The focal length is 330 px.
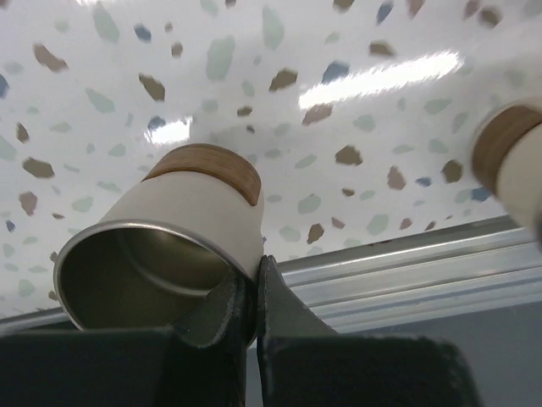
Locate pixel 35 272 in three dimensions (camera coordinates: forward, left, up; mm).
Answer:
(288, 212, -58)

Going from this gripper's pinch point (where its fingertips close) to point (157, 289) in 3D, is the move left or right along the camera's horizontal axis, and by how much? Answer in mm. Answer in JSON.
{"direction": "left", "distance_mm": 51}

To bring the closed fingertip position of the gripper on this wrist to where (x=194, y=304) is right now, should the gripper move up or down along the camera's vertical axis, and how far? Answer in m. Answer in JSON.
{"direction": "down", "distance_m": 0.026}

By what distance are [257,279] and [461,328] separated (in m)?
0.289

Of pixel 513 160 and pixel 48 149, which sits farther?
pixel 48 149

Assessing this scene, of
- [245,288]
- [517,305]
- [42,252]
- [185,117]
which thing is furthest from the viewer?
[517,305]

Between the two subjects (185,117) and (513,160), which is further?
(185,117)

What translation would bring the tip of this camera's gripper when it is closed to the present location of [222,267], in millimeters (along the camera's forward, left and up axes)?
(21, 20, -7)

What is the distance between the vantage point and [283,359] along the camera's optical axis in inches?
1.28

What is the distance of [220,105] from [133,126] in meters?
0.062

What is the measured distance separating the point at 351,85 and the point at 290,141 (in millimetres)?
52

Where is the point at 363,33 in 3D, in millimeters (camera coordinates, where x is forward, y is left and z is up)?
(192, -51, 101)

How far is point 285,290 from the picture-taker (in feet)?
0.332

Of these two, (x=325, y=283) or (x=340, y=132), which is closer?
(x=340, y=132)

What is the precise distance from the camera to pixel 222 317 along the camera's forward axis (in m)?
0.081

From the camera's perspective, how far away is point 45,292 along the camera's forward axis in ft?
0.983

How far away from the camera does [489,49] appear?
19.7 centimetres

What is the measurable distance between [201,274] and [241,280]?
0.217 ft

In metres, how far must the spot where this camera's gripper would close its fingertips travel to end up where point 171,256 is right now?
0.049

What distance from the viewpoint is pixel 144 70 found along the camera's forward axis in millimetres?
203

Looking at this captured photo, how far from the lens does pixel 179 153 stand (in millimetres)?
166

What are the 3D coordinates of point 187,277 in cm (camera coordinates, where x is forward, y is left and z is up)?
(16.9, 4.6, -3.7)

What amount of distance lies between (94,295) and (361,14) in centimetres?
20.0

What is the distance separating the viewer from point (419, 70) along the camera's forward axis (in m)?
0.203

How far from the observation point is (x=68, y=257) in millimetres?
120

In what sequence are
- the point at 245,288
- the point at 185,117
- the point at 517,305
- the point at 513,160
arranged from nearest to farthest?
the point at 245,288
the point at 513,160
the point at 185,117
the point at 517,305

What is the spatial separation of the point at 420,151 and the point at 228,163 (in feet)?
0.470
